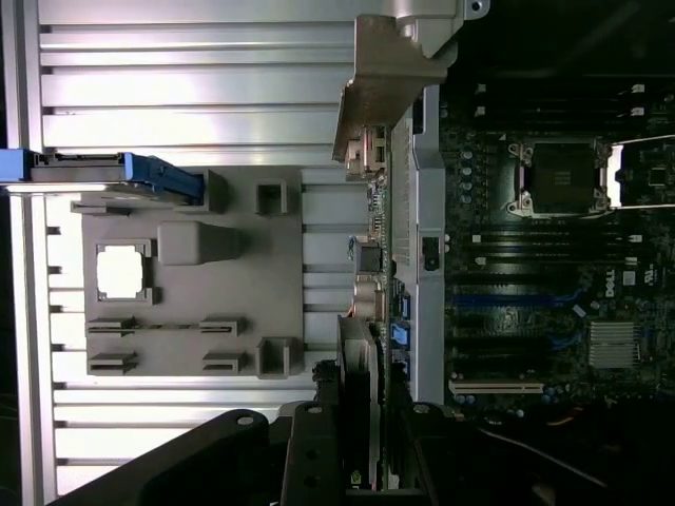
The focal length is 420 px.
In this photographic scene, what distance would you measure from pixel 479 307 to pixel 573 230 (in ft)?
0.377

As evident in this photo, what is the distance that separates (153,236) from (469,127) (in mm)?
323

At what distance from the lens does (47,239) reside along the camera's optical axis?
41.9 cm

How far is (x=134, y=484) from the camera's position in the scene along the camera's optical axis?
0.247 ft

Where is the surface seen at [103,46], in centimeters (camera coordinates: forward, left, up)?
(41.2, 23.4, 21.3)

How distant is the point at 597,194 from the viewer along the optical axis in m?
0.388

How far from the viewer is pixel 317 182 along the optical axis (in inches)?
16.21

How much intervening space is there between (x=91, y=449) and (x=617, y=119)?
617 millimetres

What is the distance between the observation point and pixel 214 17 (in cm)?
40.6

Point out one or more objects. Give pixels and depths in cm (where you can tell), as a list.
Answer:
- gpu [368, 254]
- grey fixture [180, 285]: 41.2 cm
- motherboard [547, 274]: 39.3 cm

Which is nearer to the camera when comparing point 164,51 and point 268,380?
point 268,380

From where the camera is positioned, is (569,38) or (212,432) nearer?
(212,432)

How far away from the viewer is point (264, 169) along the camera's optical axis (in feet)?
1.340

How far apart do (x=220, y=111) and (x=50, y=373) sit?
322 mm

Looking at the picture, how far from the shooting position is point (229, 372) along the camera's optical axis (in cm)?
39.2

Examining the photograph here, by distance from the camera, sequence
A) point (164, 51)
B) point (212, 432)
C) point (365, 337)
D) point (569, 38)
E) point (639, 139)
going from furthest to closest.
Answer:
1. point (164, 51)
2. point (639, 139)
3. point (569, 38)
4. point (365, 337)
5. point (212, 432)

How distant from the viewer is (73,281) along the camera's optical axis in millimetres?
421

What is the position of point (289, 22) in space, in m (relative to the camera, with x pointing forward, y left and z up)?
(0.404, 0.046, 0.231)
